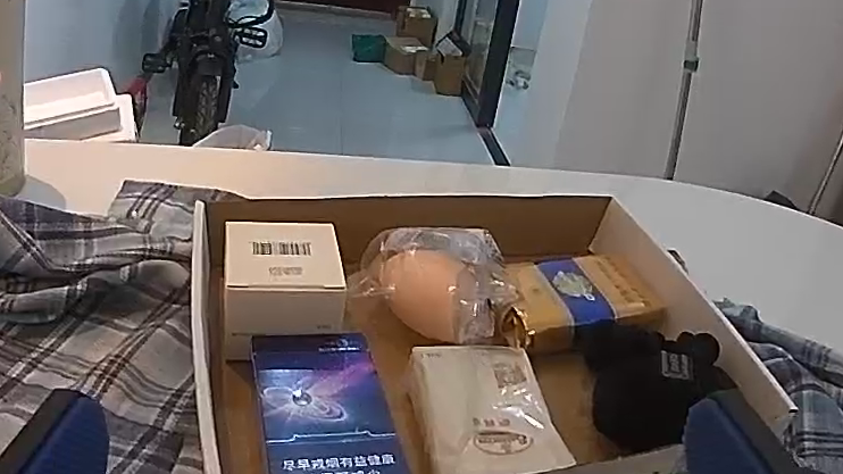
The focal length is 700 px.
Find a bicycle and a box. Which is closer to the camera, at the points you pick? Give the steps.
Bicycle: at (205, 39), depth ≈ 189.3 cm
Box: at (281, 269), depth ≈ 29.3 cm
Comparison: 29.3 < 189.3
Closer to the camera: box
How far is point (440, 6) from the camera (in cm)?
355.8
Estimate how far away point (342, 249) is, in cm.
37.4
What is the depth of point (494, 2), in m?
2.70
